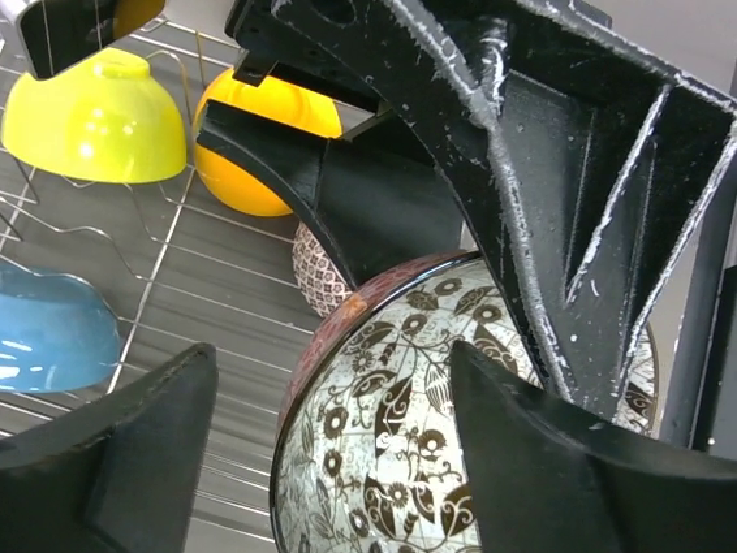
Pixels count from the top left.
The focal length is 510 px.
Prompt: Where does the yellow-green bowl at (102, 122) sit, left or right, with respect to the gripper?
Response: left

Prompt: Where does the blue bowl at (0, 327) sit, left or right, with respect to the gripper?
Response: left

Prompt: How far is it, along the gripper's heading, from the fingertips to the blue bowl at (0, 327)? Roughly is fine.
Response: approximately 7 centimeters

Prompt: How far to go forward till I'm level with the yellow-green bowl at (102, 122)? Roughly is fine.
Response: approximately 18 centimeters

